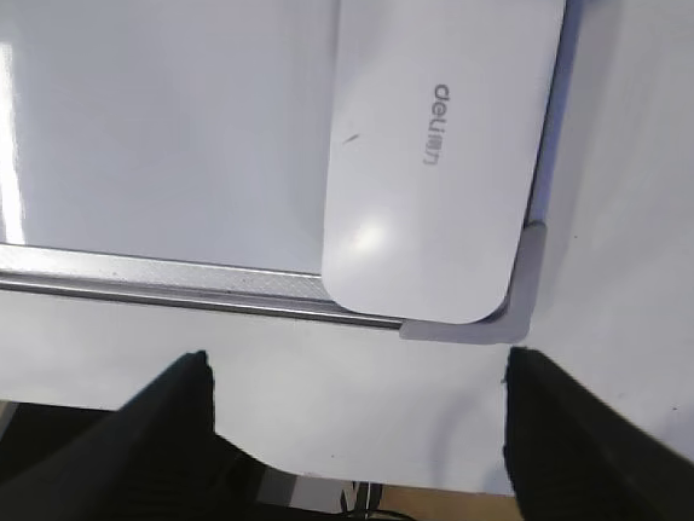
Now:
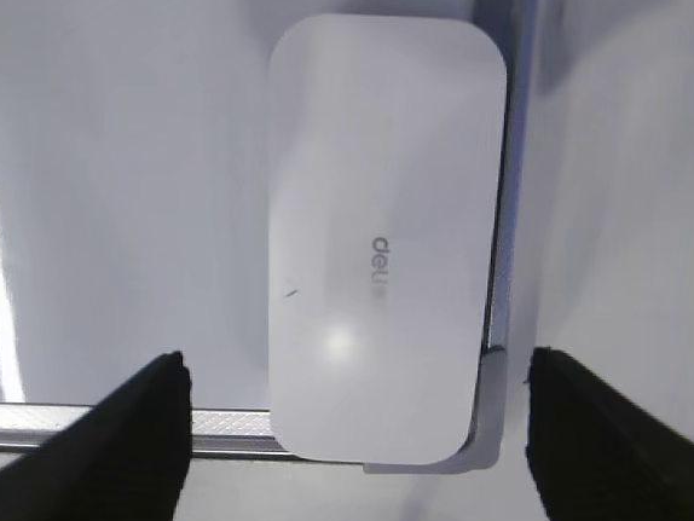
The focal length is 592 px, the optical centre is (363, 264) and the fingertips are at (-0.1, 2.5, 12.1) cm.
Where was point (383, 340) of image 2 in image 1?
[435, 193]
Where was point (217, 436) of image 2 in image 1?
[262, 295]
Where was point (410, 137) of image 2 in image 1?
out of view
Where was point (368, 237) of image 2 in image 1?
[431, 84]
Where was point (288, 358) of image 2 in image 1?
[343, 204]
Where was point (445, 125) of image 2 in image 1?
out of view
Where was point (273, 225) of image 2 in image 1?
[339, 69]
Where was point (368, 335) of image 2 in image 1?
[419, 189]
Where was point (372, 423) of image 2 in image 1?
[417, 277]
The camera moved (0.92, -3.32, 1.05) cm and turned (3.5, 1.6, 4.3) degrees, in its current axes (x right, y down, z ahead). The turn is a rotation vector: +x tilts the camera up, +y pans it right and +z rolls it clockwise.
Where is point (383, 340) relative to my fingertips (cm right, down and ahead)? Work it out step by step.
Match in image 1: (435, 193)
Lens distortion: small
Without the rotation = (435, 193) rotated by (-3.5, -1.6, -4.3) degrees = (414, 225)
Shift in y = 225 - 340 = -115 px
Pixels from centre = 225 - 264 = -39 px
Depth = (focal length * move down - pixels from centre * move ahead) / shift = (592 * (-3.32) - (-39) * 1.05) / (-115) = (-1965.44 - (-40.95)) / (-115) = -1924.49 / (-115) = 16.7 cm
Right of the camera = (x - centre x) * depth / focal length = (383 - 363) * 16.7 / 592 = 0.6 cm
Down from the camera = (y - centre y) * depth / focal length = (340 - 264) * 16.7 / 592 = 2.1 cm
Offset = (right, down, depth) - fingertips = (0.6, 2.1, 16.7) - (-0.1, 2.5, 12.1) = (0.7, -0.4, 4.6) cm
Would closing now pinch that exact spot? no
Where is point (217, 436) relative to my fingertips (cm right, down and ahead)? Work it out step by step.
Match in image 1: (262, 295)
Lens distortion: small
Without the rotation = (262, 295) rotated by (-3.5, -1.6, -4.3) degrees = (248, 340)
Shift in y = 340 - 436 = -96 px
Pixels from centre = 340 - 264 = 76 px
Depth = (focal length * move down - pixels from centre * move ahead) / shift = (592 * (-3.32) - 76 * 1.05) / (-96) = (-1965.44 - 79.8) / (-96) = -2045.24 / (-96) = 21.3 cm
Right of the camera = (x - centre x) * depth / focal length = (217 - 363) * 21.3 / 592 = -5.3 cm
Down from the camera = (y - centre y) * depth / focal length = (436 - 264) * 21.3 / 592 = 6.2 cm
Offset = (right, down, depth) - fingertips = (-5.3, 6.2, 21.3) - (-0.1, 2.5, 12.1) = (-5.2, 3.7, 9.2) cm
Would closing now pinch that exact spot? no
